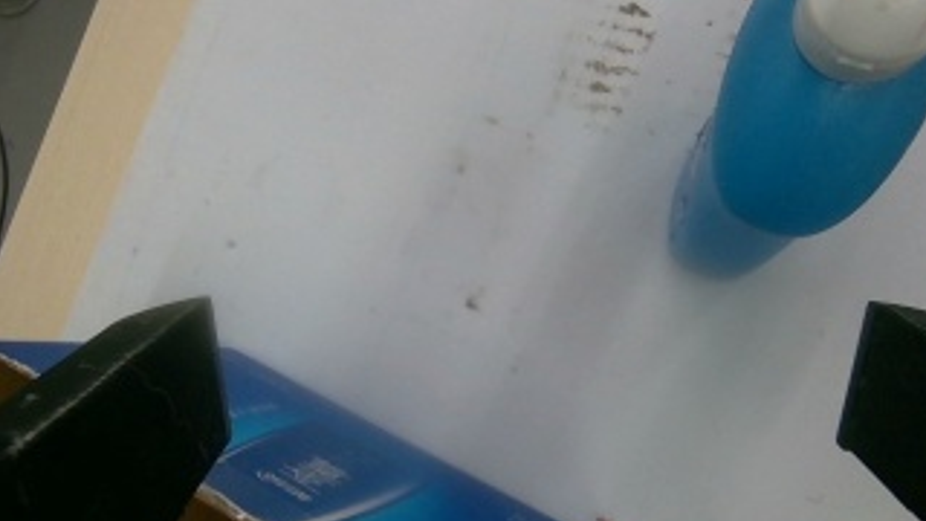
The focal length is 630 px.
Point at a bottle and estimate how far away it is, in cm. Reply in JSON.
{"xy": [849, 27], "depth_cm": 13.8}
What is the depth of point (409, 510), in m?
0.260
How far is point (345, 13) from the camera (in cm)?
37.5
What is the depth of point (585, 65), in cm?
34.2
